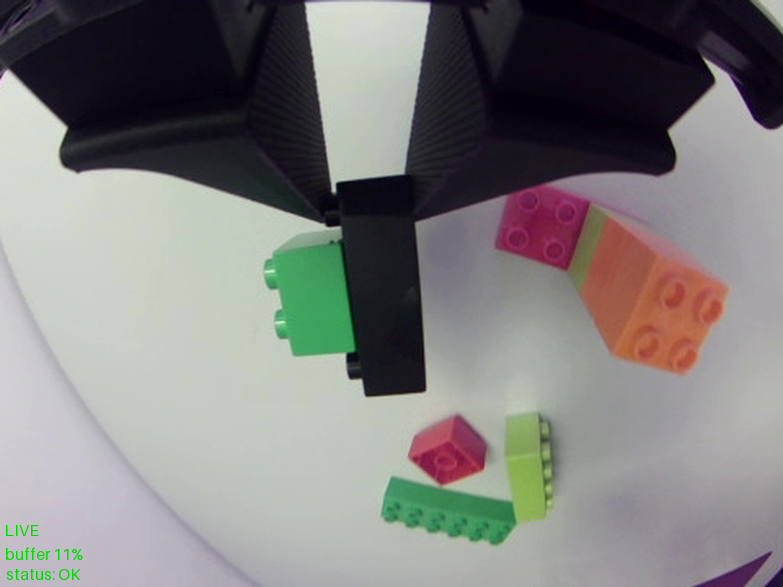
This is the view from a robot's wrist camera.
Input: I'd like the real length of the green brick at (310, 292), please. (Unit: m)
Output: 0.036
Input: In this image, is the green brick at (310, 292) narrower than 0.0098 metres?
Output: No.
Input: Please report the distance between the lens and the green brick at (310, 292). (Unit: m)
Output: 0.116
